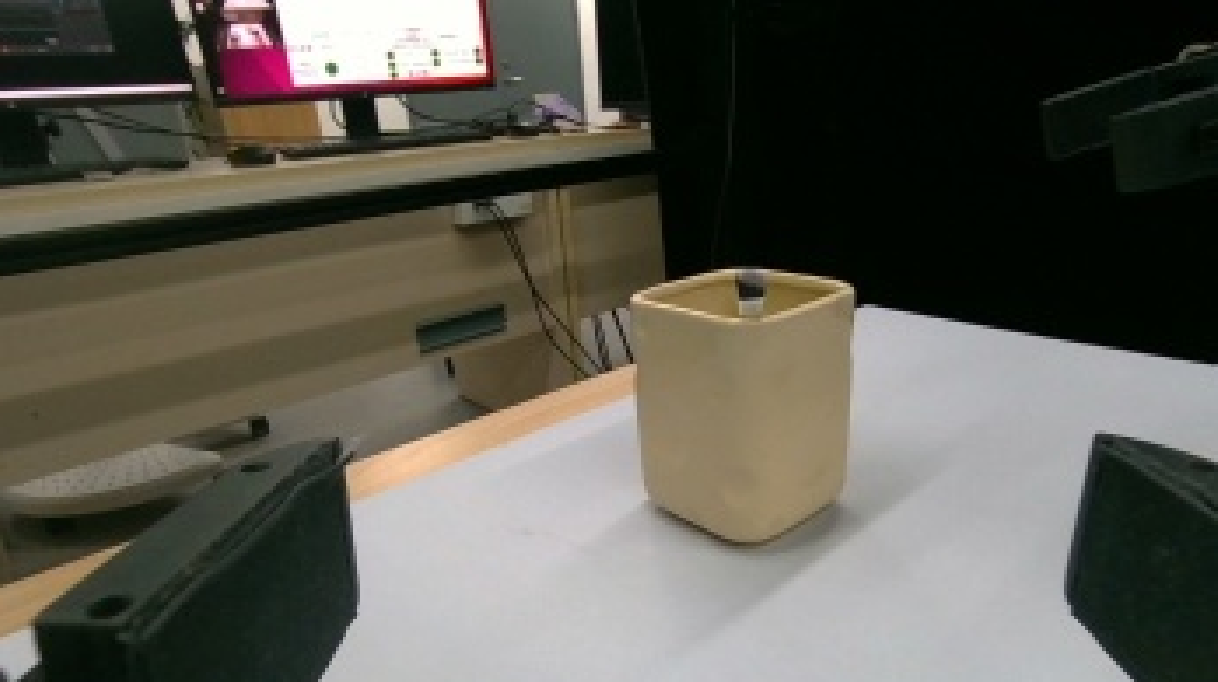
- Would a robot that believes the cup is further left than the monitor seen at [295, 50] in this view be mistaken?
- yes
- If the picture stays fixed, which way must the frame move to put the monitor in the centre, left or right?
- left
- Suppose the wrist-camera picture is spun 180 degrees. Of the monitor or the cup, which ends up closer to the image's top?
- the cup
